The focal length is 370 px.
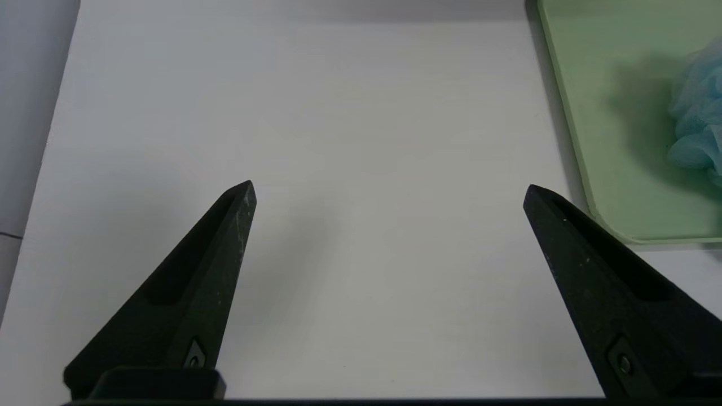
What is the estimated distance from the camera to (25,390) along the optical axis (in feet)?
0.754

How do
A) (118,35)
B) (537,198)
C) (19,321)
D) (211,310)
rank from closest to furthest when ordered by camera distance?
(211,310), (537,198), (19,321), (118,35)

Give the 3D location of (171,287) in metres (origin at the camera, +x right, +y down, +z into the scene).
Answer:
(-0.040, 0.018, 0.078)

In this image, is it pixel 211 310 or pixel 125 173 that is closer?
pixel 211 310

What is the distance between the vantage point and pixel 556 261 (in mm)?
104

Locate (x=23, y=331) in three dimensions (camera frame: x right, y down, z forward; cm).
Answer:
(-22.4, 8.4, 24.0)

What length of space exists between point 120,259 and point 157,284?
22.1 centimetres

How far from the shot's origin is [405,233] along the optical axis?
0.272 metres

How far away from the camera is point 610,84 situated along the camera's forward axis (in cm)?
32.0

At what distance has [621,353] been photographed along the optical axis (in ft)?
0.256

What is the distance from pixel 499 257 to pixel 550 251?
0.171m

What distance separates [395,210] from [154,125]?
0.205 meters

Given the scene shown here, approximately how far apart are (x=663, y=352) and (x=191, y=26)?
14.88 inches

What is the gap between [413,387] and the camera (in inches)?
9.45

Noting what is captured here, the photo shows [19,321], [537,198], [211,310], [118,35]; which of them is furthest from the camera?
[118,35]

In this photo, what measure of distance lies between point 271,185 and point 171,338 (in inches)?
8.61

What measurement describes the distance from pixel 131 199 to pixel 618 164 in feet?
1.266

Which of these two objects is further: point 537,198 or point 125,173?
point 125,173

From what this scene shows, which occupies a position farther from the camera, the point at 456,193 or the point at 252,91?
the point at 252,91

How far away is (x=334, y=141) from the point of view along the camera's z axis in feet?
0.960

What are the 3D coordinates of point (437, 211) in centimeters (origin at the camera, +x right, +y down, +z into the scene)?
(5.9, 0.5, 27.9)

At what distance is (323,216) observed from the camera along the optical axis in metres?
0.273

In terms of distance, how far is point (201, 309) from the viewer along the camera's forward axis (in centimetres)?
7.9
